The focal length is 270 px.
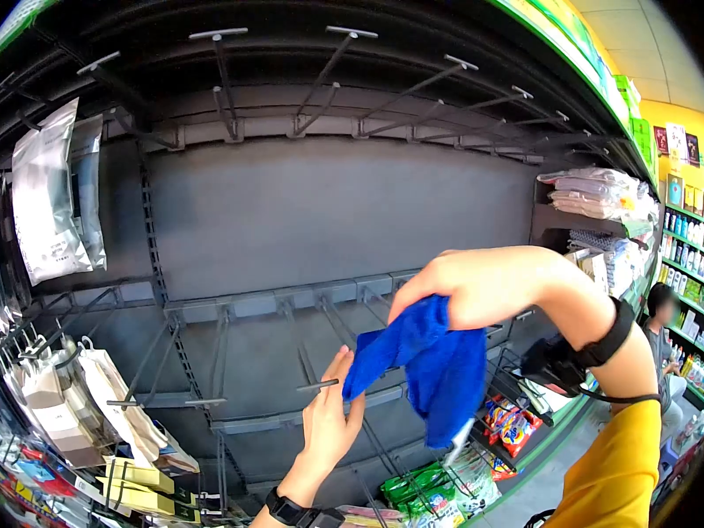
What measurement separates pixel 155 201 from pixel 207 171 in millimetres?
98

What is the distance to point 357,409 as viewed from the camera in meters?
0.290

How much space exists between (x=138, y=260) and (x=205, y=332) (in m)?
0.176

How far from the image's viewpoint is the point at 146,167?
1.004 ft

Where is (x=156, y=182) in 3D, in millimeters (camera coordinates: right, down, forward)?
(-298, -126, 322)

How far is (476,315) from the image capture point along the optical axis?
154 millimetres

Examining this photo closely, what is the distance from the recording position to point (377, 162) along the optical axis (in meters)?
0.429

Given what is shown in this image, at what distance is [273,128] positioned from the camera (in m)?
0.334

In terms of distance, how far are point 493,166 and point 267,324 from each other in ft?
1.856

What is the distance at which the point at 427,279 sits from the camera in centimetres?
18.0

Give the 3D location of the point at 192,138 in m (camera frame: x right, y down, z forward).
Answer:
(-0.223, -0.178, 0.305)

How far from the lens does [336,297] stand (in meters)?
0.450

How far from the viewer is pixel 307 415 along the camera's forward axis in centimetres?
29.3

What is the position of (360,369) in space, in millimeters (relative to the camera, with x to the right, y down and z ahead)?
(7, 81, 196)

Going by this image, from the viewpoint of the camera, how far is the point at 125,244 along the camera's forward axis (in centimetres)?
33.1

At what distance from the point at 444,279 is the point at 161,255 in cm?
41.3
